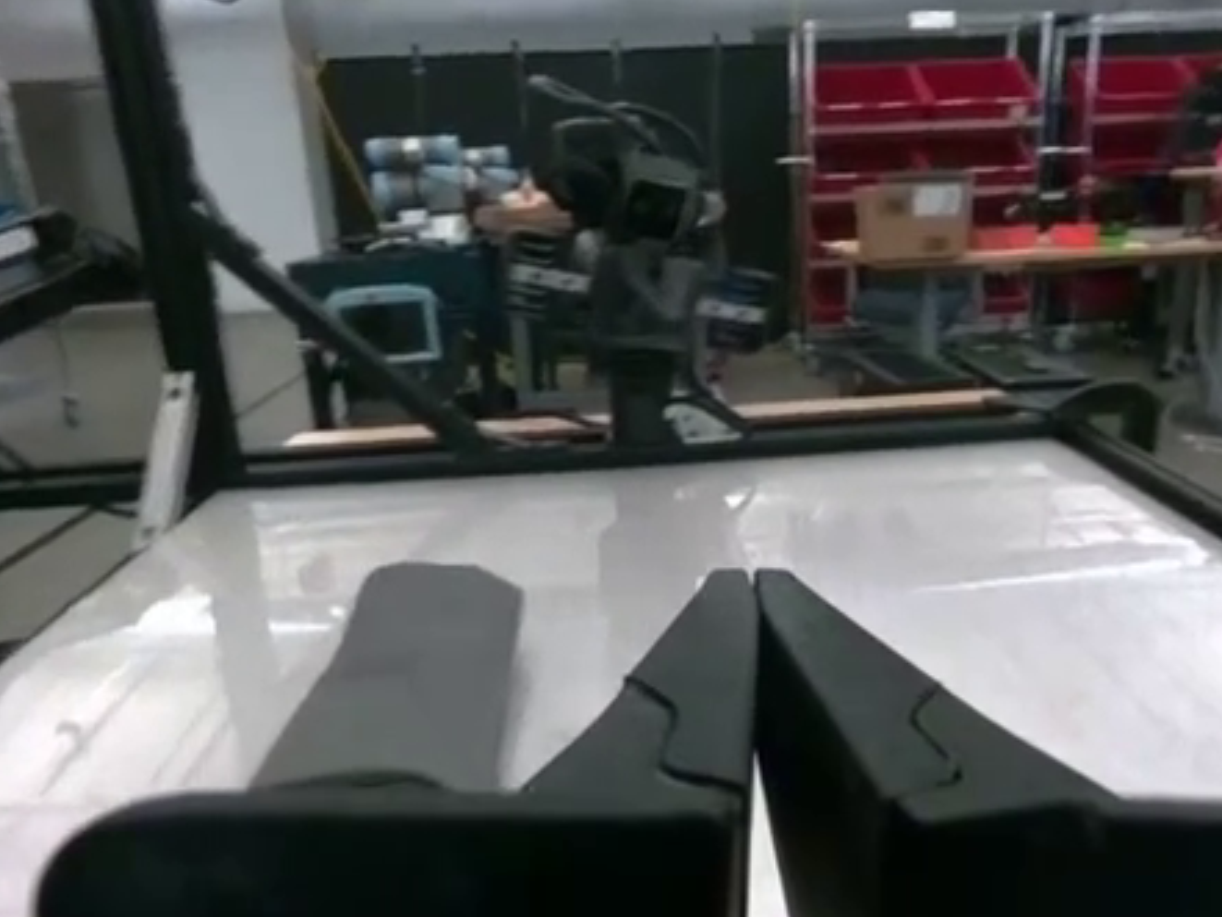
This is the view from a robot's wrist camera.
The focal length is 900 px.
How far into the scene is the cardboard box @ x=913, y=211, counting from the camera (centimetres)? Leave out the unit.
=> 263.2
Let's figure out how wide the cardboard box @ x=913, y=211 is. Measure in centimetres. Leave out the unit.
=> 32.8
